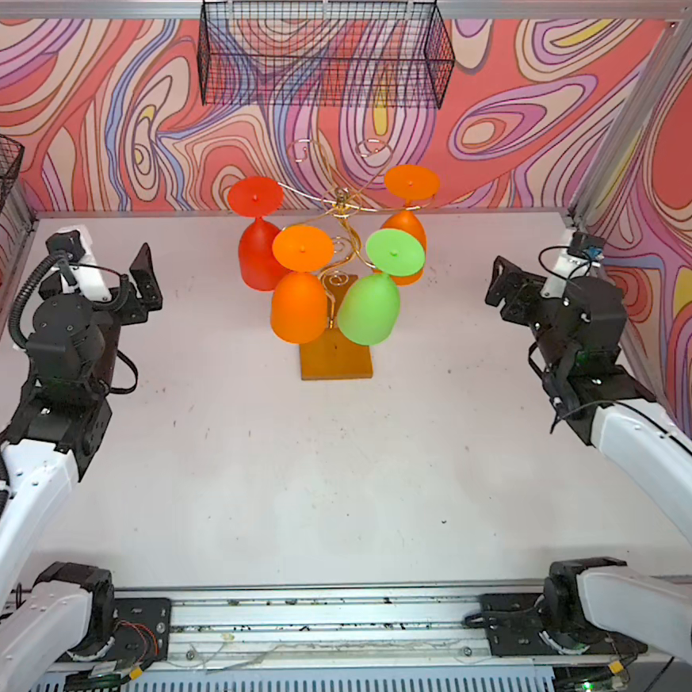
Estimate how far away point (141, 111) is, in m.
1.100
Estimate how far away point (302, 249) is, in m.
0.731
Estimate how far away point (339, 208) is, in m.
0.808
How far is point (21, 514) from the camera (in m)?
0.483
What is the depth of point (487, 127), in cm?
113.8
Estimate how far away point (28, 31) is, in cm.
97.0
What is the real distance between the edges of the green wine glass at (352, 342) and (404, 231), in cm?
18.5
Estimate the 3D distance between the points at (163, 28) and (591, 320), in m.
0.792
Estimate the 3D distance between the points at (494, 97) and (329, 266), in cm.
48.4
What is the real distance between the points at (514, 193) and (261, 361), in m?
0.690
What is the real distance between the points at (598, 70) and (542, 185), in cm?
27.1
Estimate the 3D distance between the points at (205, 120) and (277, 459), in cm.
63.1
